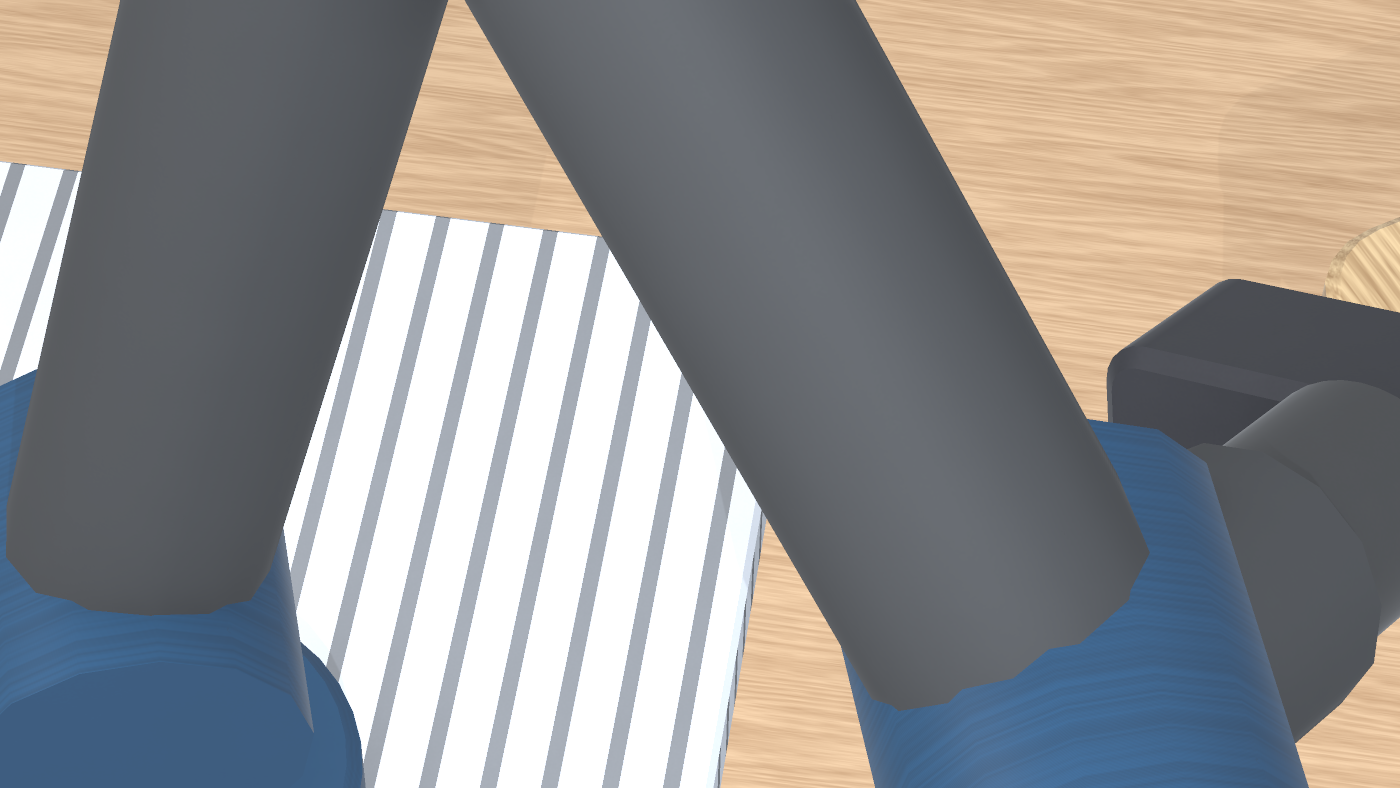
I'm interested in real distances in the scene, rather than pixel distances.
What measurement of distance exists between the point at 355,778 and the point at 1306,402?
30.3 centimetres

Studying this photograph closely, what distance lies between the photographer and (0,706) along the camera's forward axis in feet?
3.163

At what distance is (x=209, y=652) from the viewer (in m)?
0.966

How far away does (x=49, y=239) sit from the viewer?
1.228 meters

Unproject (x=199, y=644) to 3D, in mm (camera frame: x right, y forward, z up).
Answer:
(-118, 966, -59)

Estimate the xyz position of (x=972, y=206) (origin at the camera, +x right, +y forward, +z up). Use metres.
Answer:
(0.162, 2.431, 0.112)

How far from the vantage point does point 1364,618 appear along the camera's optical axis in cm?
85.8

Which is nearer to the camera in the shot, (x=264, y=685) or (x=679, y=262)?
(x=679, y=262)

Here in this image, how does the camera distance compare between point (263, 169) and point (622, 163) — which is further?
point (263, 169)

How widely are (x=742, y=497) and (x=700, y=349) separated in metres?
0.390

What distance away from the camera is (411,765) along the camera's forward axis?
44.08 inches

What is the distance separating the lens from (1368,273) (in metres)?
1.818

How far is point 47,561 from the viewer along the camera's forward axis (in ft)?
3.160

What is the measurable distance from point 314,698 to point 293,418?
0.182 meters

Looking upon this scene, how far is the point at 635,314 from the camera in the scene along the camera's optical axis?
47.77 inches

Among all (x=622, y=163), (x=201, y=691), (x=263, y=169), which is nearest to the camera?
(x=622, y=163)

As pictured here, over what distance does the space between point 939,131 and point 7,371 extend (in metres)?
1.323

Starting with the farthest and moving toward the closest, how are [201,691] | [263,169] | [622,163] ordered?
[201,691] > [263,169] > [622,163]

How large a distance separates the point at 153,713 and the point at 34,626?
0.035 metres

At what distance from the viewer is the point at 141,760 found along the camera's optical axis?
3.248 feet

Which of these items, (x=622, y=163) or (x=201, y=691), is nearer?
(x=622, y=163)

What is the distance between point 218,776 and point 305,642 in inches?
5.63

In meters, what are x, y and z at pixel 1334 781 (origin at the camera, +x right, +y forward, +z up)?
(0.341, 2.197, -0.208)
